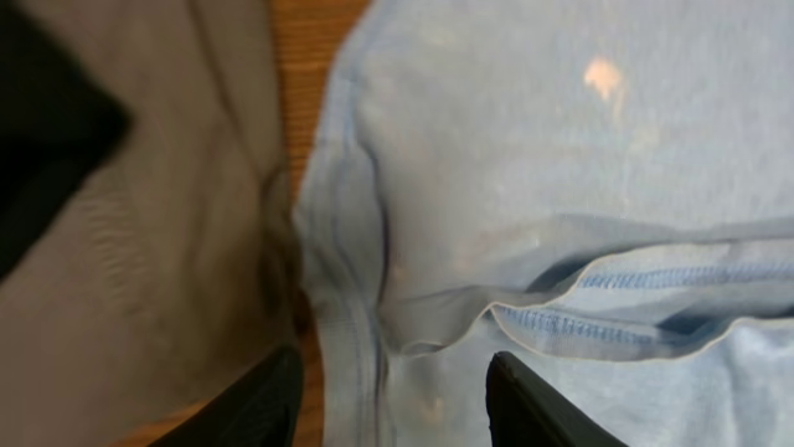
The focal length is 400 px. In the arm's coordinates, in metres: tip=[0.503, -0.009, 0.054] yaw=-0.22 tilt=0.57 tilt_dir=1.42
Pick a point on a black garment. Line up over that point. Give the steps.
Black garment: pixel (62, 119)
Where the gripper would land: (401, 333)
Error right in the picture ≈ -0.076 m
Error up in the picture ≈ 0.056 m
Picture right, in the arm's axes = (cos(yaw), sin(yaw)) = (cos(-0.22), sin(-0.22)) = (0.976, -0.218)
Picture up, in the arm's axes = (-sin(yaw), cos(yaw)) = (0.218, 0.976)
Move = error right * picture right + error up * picture up = -0.076 * (0.976, -0.218) + 0.056 * (0.218, 0.976) = (-0.062, 0.071) m
Goal = tip + move = (0.503, -0.009) + (-0.062, 0.071) = (0.441, 0.062) m
Length of the move = sqrt((-0.062)^2 + 0.071^2) = 0.094 m
Lined up to begin with (within 0.02 m)? 0.094 >= 0.02, so no
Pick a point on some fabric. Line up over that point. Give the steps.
Fabric: pixel (555, 134)
Where the gripper would land: (401, 333)
Error right in the picture ≈ 0.061 m
Error up in the picture ≈ 0.077 m
Picture right, in the arm's axes = (cos(yaw), sin(yaw)) = (cos(-0.22), sin(-0.22)) = (0.976, -0.218)
Picture up, in the arm's axes = (-sin(yaw), cos(yaw)) = (0.218, 0.976)
Move = error right * picture right + error up * picture up = 0.061 * (0.976, -0.218) + 0.077 * (0.218, 0.976) = (0.076, 0.062) m
Goal = tip + move = (0.503, -0.009) + (0.076, 0.062) = (0.579, 0.053) m
Length of the move = sqrt(0.076^2 + 0.062^2) = 0.098 m
Lined up to begin with (within 0.02 m)? 0.098 >= 0.02, so no
